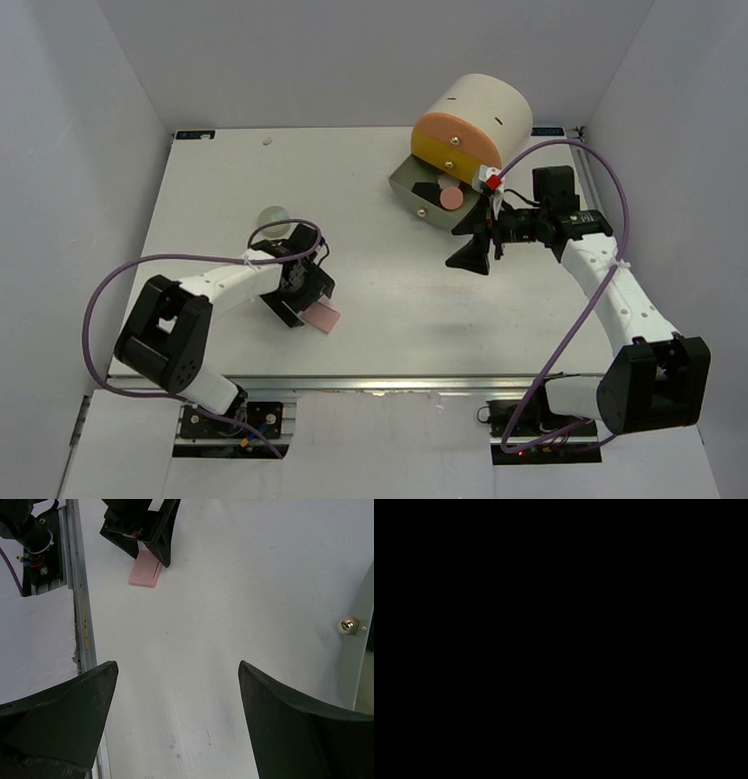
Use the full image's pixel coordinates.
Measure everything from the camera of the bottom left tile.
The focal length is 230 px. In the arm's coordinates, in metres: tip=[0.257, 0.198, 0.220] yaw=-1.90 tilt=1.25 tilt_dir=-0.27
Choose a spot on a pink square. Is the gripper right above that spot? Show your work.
Pink square: at (147, 572)
Where the gripper would land: (209, 701)
Gap right in the picture ≈ -0.109 m
Gap up in the picture ≈ 0.234 m
Picture right, in the arm's axes = (cos(yaw), sin(yaw)) = (cos(-1.90), sin(-1.90)) = (-0.323, -0.946)
Picture up, in the arm's axes = (-sin(yaw), cos(yaw)) = (0.946, -0.323)
Move = gap right × picture right + gap up × picture up = -0.109 × (-0.323, -0.946) + 0.234 × (0.946, -0.323) = (0.257, 0.028) m
Target = tip + move = (0.257, 0.198) + (0.257, 0.028) = (0.514, 0.226) m
Length of the move = √(0.257² + 0.028²) = 0.259 m
Lined up (within 0.02 m)? 0.259 ≥ 0.02, so no
